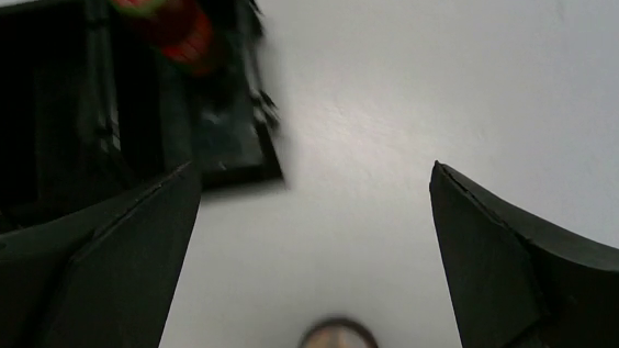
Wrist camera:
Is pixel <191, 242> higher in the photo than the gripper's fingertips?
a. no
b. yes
a
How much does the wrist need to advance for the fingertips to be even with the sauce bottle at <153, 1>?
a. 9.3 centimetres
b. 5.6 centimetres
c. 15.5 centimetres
c
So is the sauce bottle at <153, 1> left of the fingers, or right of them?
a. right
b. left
b
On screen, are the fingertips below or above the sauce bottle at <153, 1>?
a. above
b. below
b
